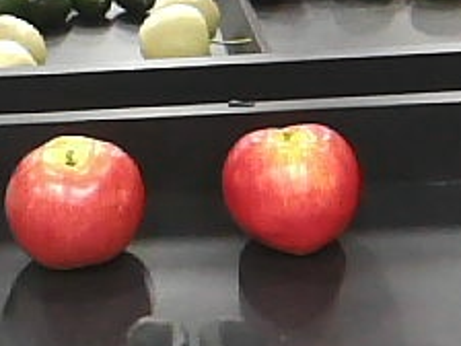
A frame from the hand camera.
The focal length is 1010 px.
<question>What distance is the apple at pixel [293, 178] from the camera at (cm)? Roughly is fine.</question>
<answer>About 69 cm</answer>
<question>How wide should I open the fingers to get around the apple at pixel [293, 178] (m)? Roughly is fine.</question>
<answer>About 0.10 m</answer>
